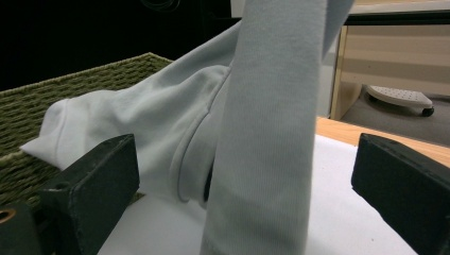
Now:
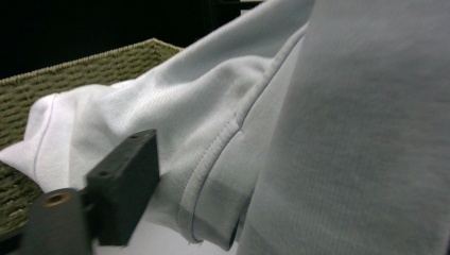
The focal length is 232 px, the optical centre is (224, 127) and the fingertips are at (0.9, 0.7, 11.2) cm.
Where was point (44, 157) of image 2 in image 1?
[63, 146]
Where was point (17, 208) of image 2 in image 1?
[34, 194]
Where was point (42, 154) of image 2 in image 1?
[62, 144]
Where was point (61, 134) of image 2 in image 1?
[75, 128]
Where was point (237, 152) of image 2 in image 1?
[207, 126]
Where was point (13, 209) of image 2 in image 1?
[31, 194]
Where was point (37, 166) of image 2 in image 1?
[58, 152]
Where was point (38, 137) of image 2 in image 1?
[57, 131]
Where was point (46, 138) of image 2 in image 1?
[64, 132]
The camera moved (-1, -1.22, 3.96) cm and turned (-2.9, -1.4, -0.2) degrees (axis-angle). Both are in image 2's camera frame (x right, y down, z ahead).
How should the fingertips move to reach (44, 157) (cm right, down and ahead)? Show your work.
In image 1: (63, 146)
Lens distortion: small
Corrected for the turn = (63, 146) rotated by (2.9, 1.4, 0.2) degrees = (72, 133)
Parallax in x = 72 - 44 = 28 px
Pixels from centre = 72 - 224 = -152 px
Depth = (focal length · move right - pixels from centre · move ahead) / parallax = (232 · (-1) - (-152) · 3.96) / 28 = (-232 - (-601.92)) / 28 = 369.92 / 28 = 13.2 cm
Right of the camera ≈ -10.4 cm
Down from the camera ≈ 1.8 cm
Offset = (right, down, depth) - fingertips = (-10.4, 1.8, 13.2) - (0.9, 0.7, 11.2) = (-11.3, 1.1, 2.0) cm
Is that point where the fingertips would close? no
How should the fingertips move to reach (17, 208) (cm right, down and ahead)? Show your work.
In image 1: (34, 194)
Lens distortion: small
Corrected for the turn = (34, 194) rotated by (2.9, 1.4, 0.2) degrees = (45, 180)
Parallax in x = 45 - 17 = 28 px
Pixels from centre = 45 - 224 = -179 px
Depth = (focal length · move right - pixels from centre · move ahead) / parallax = (232 · (-1) - (-179) · 3.96) / 28 = (-232 - (-708.84)) / 28 = 476.84 / 28 = 17.0 cm
Right of the camera = (x - centre x) · depth / focal length = (17 - 224) · 17.0 / 232 = -15.2 cm
Down from the camera = (y - centre y) · depth / focal length = (208 - 127) · 17.0 / 232 = 5.9 cm
Offset = (right, down, depth) - fingertips = (-15.2, 5.9, 17.0) - (0.9, 0.7, 11.2) = (-16.1, 5.2, 5.8) cm
Is that point where the fingertips would close? no
